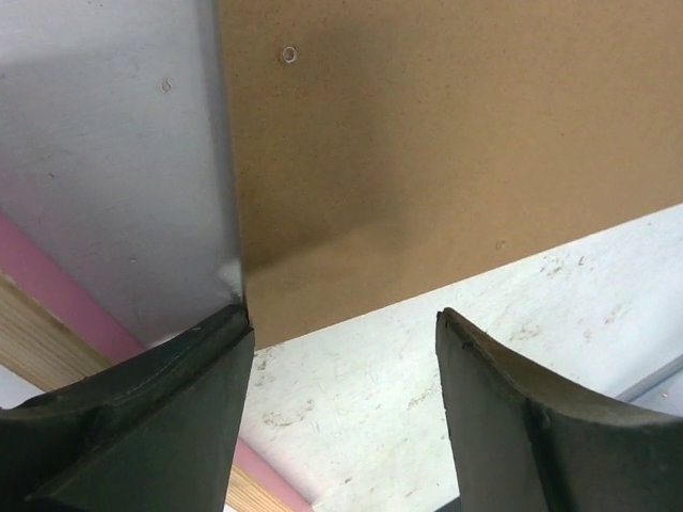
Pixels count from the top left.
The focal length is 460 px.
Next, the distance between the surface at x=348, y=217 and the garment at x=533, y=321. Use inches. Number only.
No garment in view
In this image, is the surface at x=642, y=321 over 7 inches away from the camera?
Yep
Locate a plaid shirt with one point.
No plaid shirt visible
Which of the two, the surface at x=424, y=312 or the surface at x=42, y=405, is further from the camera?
surface at x=424, y=312
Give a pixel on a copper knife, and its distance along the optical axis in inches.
Can't see any copper knife
